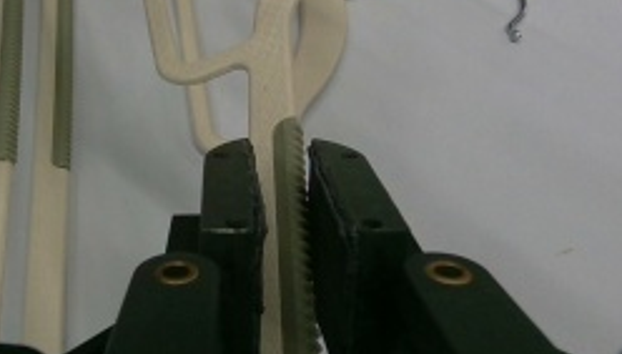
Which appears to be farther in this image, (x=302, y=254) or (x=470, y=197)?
(x=470, y=197)

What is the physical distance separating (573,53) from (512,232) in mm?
93

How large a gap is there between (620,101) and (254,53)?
172 millimetres

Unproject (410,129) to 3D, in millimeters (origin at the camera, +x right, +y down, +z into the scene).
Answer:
(36, -18, 208)

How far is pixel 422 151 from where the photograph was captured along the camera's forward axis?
203 mm

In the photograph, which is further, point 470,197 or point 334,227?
point 470,197

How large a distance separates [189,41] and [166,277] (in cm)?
15.6

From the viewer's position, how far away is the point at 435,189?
0.196 meters

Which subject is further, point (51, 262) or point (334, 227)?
point (51, 262)

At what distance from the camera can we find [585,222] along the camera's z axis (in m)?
0.200

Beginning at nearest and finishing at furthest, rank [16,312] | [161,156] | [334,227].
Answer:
[334,227] < [16,312] < [161,156]

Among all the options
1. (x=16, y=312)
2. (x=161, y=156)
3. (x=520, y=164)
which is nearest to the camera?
(x=16, y=312)

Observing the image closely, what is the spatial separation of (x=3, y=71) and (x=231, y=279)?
16.3 cm

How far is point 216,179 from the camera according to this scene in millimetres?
90

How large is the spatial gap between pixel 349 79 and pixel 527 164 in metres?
0.071

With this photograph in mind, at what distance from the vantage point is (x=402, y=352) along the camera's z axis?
7.7 cm

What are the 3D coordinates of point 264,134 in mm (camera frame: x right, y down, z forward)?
(-9, -8, 107)

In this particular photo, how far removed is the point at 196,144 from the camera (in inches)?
7.41

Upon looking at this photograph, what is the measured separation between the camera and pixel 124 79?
0.197 metres

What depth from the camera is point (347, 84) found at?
0.699ft

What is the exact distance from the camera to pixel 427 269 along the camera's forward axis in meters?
0.074

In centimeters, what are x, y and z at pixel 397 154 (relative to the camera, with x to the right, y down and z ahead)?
(3.0, -0.8, 20.1)

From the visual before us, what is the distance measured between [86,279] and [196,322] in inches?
4.47
